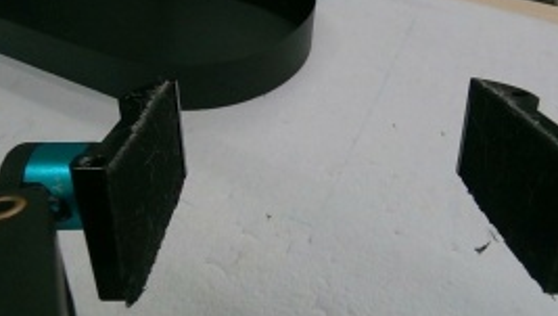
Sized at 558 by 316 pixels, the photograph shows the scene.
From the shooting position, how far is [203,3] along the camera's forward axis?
1.089 feet

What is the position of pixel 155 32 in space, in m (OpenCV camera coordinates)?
(-0.082, -0.084, 0.301)

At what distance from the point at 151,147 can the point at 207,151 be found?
0.14m

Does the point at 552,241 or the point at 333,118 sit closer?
the point at 552,241

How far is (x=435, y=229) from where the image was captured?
196mm

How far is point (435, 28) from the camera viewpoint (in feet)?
1.04

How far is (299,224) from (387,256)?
0.04 meters

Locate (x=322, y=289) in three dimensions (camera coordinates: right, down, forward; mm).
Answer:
(17, 50, 176)

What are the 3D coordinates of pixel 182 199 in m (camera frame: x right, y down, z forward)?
(-0.043, 0.018, 0.204)

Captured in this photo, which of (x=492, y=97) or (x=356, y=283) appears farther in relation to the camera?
(x=356, y=283)

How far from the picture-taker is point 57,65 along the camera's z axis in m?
0.26

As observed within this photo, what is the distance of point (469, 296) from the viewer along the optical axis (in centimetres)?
17.5

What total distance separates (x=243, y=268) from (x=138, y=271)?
0.10m

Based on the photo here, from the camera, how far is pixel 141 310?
0.552 ft

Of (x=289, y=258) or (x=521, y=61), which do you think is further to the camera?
(x=521, y=61)

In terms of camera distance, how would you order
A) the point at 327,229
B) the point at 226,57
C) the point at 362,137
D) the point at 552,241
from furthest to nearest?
the point at 226,57
the point at 362,137
the point at 327,229
the point at 552,241

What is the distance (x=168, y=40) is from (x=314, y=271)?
0.19 meters

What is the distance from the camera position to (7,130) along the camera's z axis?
23.1 cm

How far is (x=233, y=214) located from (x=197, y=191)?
21mm

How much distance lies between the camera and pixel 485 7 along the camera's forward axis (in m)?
0.34

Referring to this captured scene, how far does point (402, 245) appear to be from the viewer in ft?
0.62

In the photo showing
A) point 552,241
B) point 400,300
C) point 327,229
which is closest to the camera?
point 552,241
